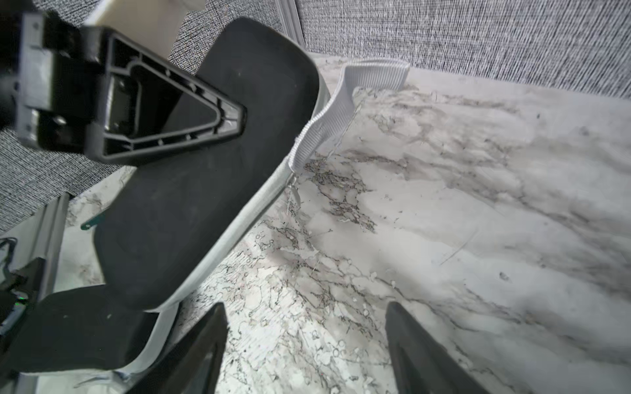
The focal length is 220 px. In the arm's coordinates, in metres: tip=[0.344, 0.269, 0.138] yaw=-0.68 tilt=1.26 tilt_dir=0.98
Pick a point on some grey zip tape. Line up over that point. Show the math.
Grey zip tape: at (338, 117)
Going straight down, the gripper lands at: (348, 369)
Gap right in the picture: about 0.027 m (measured parallel to the ground, though from here the point appears left of the landing spot)
Gap up in the picture: about 0.077 m
Picture right, in the arm's axes = (cos(yaw), sin(yaw)) = (cos(-0.68), sin(-0.68)) = (0.778, -0.629)
Picture up, in the arm's axes = (-sin(yaw), cos(yaw)) = (0.629, 0.778)
Move = gap right * picture right + gap up * picture up = 0.027 * (0.778, -0.629) + 0.077 * (0.629, 0.778) = (0.069, 0.043) m
New position = tip + move = (0.344, 0.269) + (0.069, 0.043) = (0.413, 0.312) m
Length of the move = sqrt(0.069^2 + 0.043^2) = 0.081 m
Lined up already (within 0.02 m)? 0.081 >= 0.02, so no
